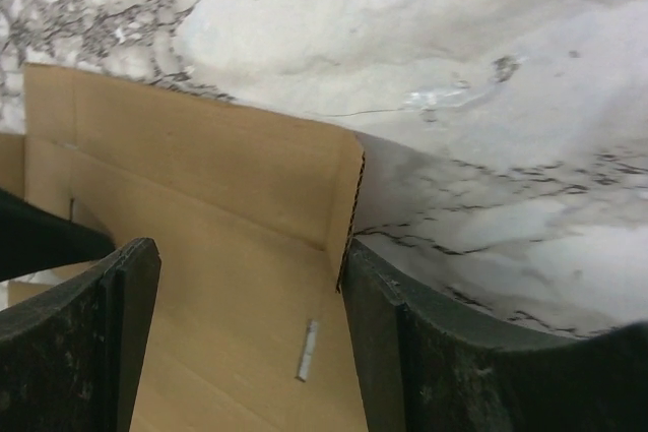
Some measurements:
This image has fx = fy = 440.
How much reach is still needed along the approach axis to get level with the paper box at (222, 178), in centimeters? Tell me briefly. 5.2 centimetres forward.
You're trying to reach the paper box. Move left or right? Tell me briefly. That's left.
